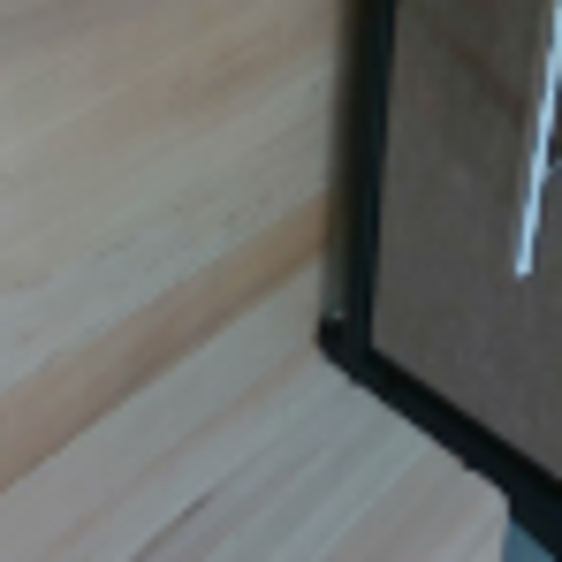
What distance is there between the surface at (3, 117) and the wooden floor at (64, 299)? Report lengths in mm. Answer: ~69 mm
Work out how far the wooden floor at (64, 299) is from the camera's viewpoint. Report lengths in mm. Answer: ~398 mm
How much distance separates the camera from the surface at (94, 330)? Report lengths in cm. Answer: ~41.5 cm
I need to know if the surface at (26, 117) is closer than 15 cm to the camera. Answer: no
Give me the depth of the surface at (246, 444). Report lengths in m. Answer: ~0.525 m
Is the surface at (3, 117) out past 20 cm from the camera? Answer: yes
